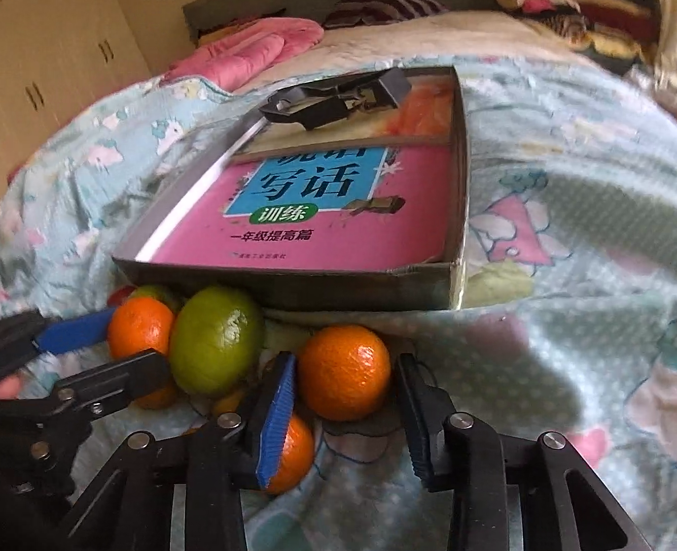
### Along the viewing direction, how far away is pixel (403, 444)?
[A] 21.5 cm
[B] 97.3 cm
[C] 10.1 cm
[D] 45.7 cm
[C]

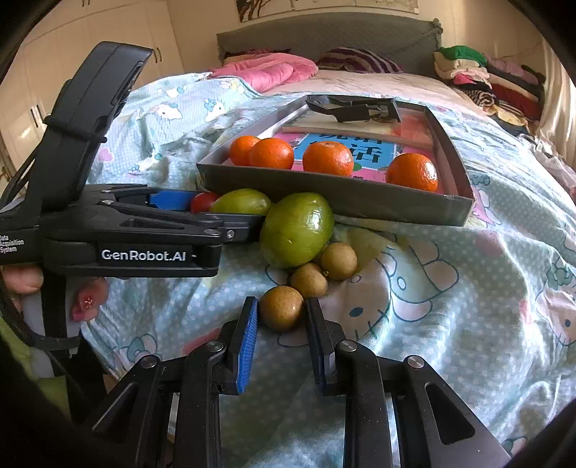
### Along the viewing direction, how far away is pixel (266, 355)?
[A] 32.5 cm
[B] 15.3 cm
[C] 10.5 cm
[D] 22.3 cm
[C]

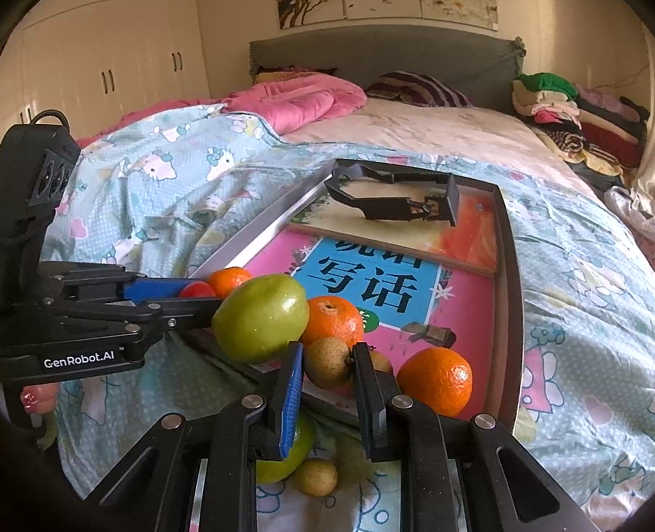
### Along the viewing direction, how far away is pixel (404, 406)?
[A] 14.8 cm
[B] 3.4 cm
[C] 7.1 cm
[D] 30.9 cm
[C]

